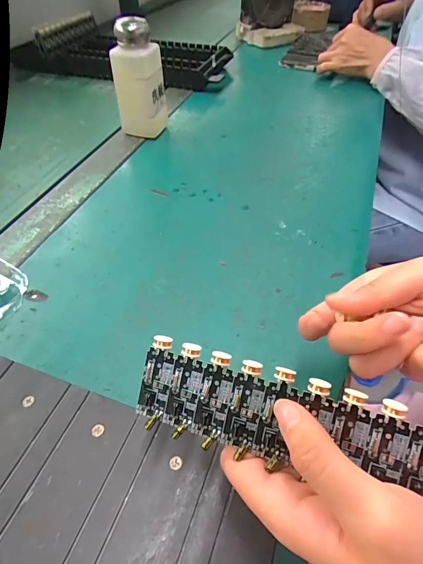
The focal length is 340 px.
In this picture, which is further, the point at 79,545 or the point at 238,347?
the point at 238,347

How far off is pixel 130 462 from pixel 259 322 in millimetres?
140

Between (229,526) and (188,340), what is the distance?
0.126m

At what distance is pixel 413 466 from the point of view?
0.146 meters

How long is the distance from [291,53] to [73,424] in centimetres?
73.9

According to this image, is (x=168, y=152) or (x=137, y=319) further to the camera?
(x=168, y=152)

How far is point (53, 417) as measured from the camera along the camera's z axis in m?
0.218

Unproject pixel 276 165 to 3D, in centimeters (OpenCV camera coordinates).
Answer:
(8.2, -14.7, 43.3)

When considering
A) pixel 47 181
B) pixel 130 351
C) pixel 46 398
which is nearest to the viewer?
pixel 46 398

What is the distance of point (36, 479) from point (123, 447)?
0.161 ft

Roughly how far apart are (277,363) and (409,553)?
0.488ft

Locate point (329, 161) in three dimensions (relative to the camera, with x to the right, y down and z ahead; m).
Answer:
(0.154, -0.157, 0.449)

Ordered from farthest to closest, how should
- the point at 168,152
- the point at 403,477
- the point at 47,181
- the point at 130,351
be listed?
the point at 168,152 > the point at 47,181 > the point at 130,351 > the point at 403,477

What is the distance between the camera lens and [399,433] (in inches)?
5.84

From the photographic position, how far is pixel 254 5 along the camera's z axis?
704 mm

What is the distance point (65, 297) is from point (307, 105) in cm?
45.9

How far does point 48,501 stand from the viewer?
0.188m

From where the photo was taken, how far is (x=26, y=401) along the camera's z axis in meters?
0.225

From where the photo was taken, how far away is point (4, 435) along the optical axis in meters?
0.210

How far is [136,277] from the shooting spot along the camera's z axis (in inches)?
12.39

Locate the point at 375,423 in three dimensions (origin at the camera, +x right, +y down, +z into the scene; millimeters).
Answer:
(72, 62, 151)

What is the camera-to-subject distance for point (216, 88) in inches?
22.41

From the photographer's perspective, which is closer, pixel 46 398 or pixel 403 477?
pixel 403 477
